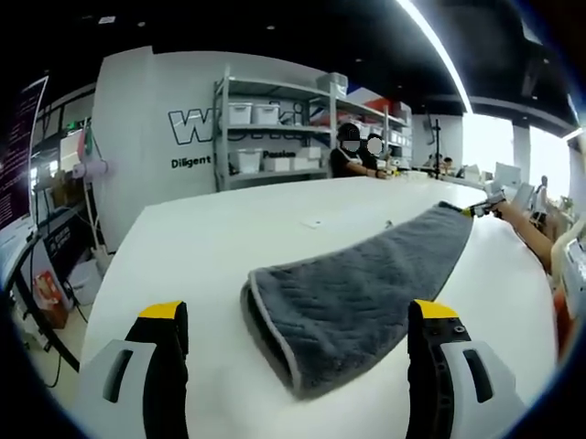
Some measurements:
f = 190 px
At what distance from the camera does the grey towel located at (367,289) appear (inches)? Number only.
8.2
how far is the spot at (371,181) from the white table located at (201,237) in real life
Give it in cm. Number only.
113.8
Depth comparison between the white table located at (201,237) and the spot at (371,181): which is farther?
spot at (371,181)
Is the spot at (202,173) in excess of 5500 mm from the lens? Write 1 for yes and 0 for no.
0
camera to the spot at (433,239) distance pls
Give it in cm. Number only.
33.4
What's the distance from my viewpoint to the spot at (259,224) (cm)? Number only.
46.8
